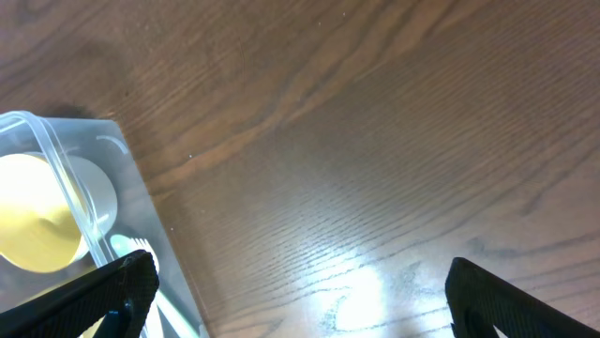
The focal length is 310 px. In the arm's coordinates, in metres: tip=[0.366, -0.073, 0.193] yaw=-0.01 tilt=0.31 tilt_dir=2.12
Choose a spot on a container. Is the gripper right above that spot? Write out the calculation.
Container: at (82, 146)
Spot straight below the gripper: (334, 169)
Error right in the picture: about -0.249 m
Error up in the picture: about 0.021 m
Picture right, in the arm's axes = (cos(yaw), sin(yaw)) = (cos(-0.01), sin(-0.01)) = (1.000, -0.010)
Picture up, in the arm's axes = (-sin(yaw), cos(yaw)) = (0.010, 1.000)
Move = error right * picture right + error up * picture up = -0.249 * (1.000, -0.010) + 0.021 * (0.010, 1.000) = (-0.249, 0.023) m
New position = tip + move = (0.366, -0.073) + (-0.249, 0.023) = (0.117, -0.050) m
Length of the move = sqrt((-0.249)^2 + 0.023^2) = 0.250 m
Lined up (within 0.02 m)? 0.250 >= 0.02, so no
